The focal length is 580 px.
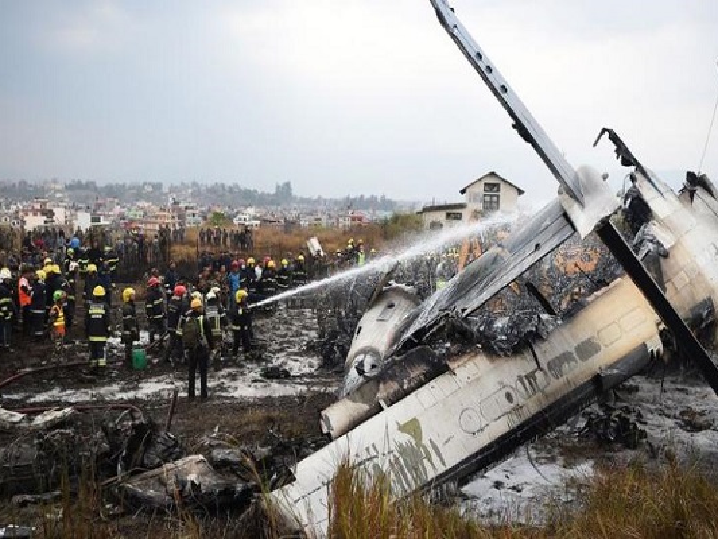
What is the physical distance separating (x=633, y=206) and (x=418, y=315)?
4.59 metres

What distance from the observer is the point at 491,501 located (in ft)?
23.1

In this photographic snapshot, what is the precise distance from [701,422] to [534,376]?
4.85 metres

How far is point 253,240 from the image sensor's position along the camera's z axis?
4385 centimetres

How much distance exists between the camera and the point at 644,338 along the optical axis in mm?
7935

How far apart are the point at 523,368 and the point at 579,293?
577 cm

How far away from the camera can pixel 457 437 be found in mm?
6389

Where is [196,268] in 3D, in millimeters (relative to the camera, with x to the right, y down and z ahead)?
(-8207, -32, 29365)

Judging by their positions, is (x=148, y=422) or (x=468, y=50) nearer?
(x=468, y=50)

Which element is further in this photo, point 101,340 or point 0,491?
point 101,340

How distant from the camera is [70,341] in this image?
54.1ft

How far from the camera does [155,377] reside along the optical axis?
13111 millimetres

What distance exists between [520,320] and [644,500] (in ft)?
9.74

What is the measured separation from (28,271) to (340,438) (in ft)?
47.7

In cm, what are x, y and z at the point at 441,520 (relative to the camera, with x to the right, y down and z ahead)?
(63, 193, 440)

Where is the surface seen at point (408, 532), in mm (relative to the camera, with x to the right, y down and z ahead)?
(331, 1744, 3807)

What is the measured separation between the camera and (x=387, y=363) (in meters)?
6.98

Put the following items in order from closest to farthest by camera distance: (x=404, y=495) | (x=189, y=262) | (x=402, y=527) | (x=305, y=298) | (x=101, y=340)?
(x=402, y=527) < (x=404, y=495) < (x=101, y=340) < (x=305, y=298) < (x=189, y=262)

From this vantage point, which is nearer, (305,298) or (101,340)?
(101,340)

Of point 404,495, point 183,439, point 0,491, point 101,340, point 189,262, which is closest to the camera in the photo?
point 404,495

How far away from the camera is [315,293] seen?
23.8 metres

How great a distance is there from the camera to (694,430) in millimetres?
9468

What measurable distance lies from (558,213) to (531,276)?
318 inches
